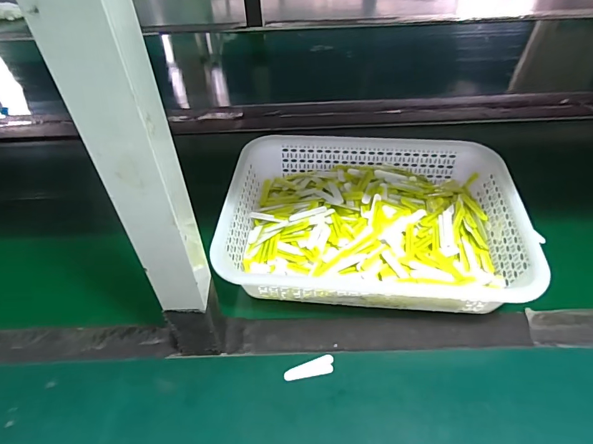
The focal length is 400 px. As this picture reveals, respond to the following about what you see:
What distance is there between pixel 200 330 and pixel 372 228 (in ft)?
0.779

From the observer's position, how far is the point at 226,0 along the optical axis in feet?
6.578

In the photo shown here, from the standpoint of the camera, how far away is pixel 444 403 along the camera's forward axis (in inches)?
15.56

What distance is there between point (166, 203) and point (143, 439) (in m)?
0.256

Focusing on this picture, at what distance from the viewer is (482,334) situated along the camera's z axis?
0.443 meters

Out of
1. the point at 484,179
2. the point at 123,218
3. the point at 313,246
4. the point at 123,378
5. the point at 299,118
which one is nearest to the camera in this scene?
the point at 123,218

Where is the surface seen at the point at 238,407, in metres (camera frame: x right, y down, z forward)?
(-0.059, 0.189, 0.406)

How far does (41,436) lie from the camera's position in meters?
0.395

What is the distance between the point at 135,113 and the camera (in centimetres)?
23.0

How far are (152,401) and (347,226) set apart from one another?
0.294 meters

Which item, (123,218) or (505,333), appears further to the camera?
(505,333)

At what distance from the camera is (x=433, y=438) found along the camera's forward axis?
0.377 metres

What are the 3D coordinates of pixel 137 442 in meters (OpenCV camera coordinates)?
(-0.153, 0.213, 0.386)

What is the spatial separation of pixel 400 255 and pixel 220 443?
0.910 ft

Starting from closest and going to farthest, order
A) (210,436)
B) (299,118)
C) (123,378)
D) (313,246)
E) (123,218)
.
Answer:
1. (123,218)
2. (210,436)
3. (123,378)
4. (313,246)
5. (299,118)

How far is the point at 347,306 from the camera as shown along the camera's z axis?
0.481m

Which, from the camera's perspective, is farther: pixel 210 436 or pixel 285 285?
pixel 285 285

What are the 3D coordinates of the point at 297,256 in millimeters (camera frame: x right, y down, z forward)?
(1, 44, 505)

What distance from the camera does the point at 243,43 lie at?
44.98 inches

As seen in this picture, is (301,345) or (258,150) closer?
(301,345)

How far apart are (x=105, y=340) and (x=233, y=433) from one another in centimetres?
18.6

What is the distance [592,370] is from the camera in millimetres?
419

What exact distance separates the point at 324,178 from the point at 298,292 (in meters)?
0.190
